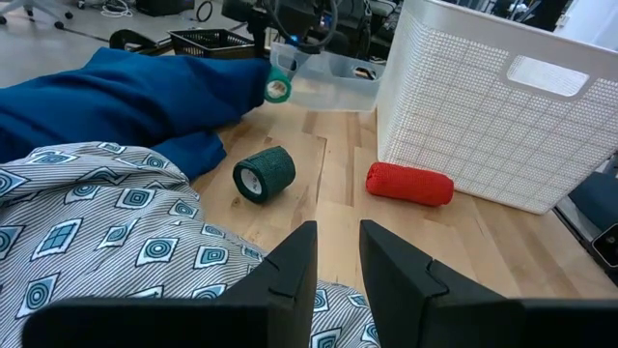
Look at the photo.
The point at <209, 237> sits 179 mm from the camera.
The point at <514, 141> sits 380 mm from the camera.
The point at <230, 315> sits 35 mm from the camera.
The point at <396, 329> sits 74 mm from the camera.
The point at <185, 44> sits 578 mm from the camera.
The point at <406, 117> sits 380 mm from the camera.
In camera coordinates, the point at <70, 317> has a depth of 35 mm.
